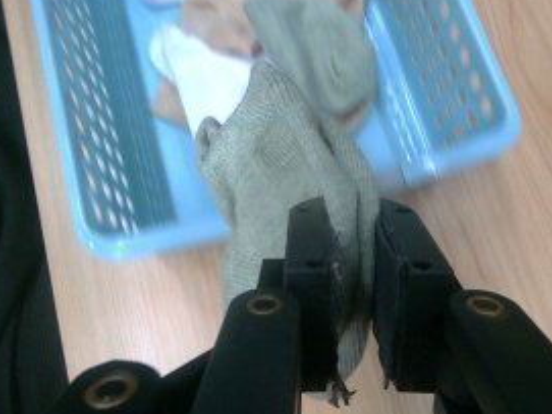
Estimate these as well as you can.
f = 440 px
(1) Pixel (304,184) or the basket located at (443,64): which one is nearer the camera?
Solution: Pixel (304,184)
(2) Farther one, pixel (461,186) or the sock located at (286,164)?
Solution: Pixel (461,186)
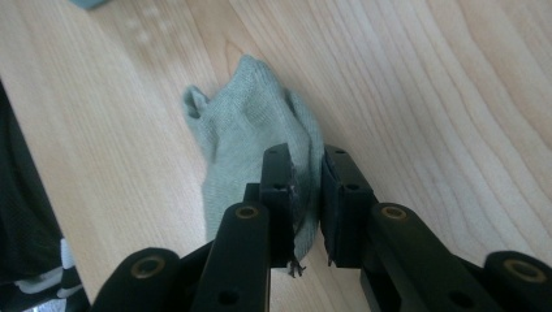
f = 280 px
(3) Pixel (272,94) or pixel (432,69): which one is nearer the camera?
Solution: Pixel (272,94)
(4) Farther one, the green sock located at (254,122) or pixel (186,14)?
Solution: Pixel (186,14)
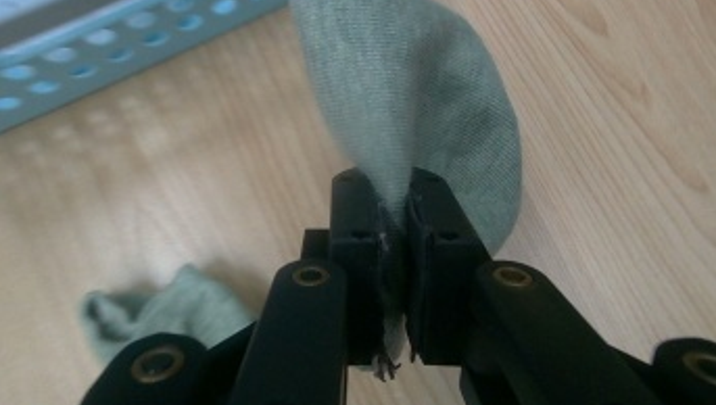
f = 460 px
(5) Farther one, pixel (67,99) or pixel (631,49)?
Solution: Pixel (631,49)
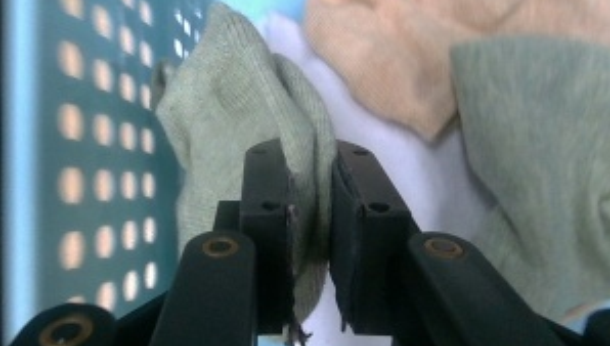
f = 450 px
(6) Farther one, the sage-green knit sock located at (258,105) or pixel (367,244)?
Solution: The sage-green knit sock located at (258,105)
